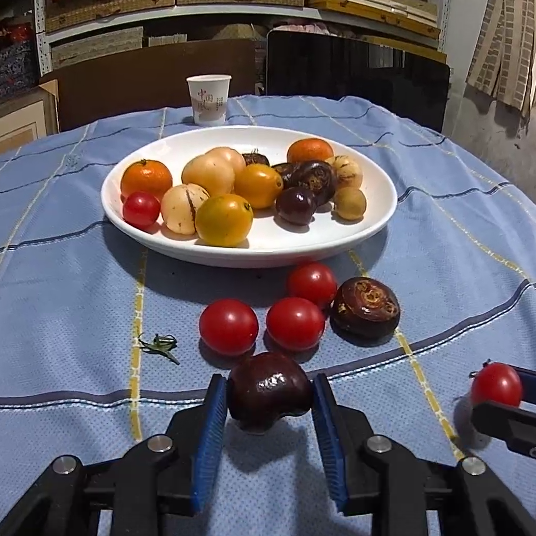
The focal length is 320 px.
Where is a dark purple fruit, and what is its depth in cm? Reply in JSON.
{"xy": [268, 386], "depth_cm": 11.0}
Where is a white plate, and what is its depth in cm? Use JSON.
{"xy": [259, 252], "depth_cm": 17.5}
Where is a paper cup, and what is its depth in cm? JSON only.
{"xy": [208, 91], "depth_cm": 41.6}
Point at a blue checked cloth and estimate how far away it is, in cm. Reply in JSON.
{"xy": [31, 372], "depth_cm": 15.4}
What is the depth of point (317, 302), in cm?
18.1
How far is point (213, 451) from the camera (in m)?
0.089
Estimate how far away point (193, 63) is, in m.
0.985
